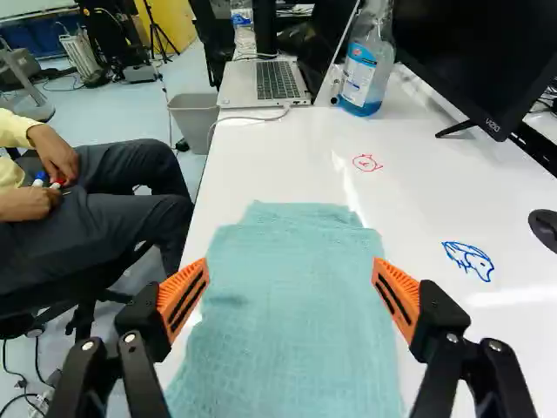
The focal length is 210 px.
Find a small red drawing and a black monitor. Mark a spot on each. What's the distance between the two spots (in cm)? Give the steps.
Small red drawing: at (367, 163), depth ≈ 36.2 cm
Black monitor: at (487, 57), depth ≈ 33.3 cm
Offset in the image plane ≈ 26.1 cm
Depth offset = 36.2 - 33.3 = 2.9 cm
Total distance = √(offset in the image plane² + depth offset²) = √(26.1² + 2.9²) = 26.3 cm
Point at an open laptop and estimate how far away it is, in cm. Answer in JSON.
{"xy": [277, 80], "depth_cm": 56.6}
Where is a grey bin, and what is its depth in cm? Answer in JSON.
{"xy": [192, 122], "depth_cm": 141.2}
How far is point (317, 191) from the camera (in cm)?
31.8
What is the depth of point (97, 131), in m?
1.90
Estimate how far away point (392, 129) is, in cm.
43.2
